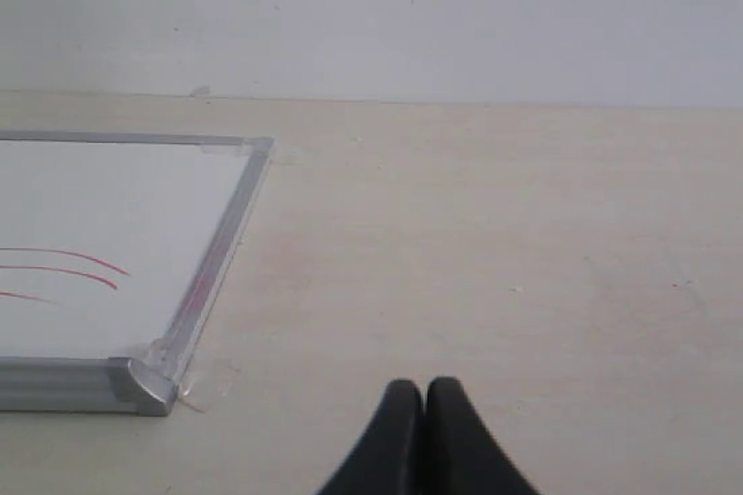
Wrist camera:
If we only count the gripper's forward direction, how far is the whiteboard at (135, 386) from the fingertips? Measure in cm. Roughly 17.4 cm.
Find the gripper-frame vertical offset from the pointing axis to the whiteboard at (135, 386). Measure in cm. Down: 9.9 cm.
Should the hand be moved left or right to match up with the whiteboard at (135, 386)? Left.
